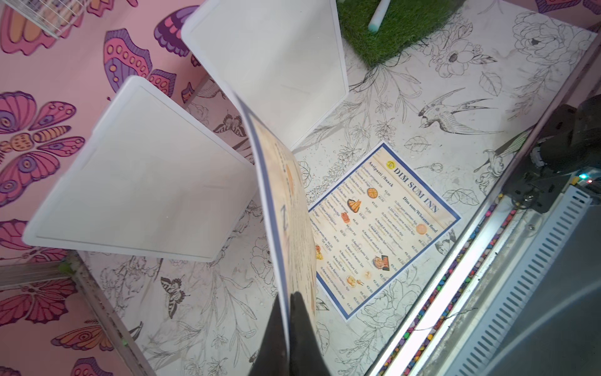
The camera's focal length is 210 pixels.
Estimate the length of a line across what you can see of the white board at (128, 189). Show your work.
Real span ≈ 30.4 cm
Endpoints: (78, 155), (218, 251)
Apparent span = √((218 - 78)² + (251 - 155)²) = 170 px
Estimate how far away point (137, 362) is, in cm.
50.1
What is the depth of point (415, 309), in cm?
39.7
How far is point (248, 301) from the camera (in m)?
0.463
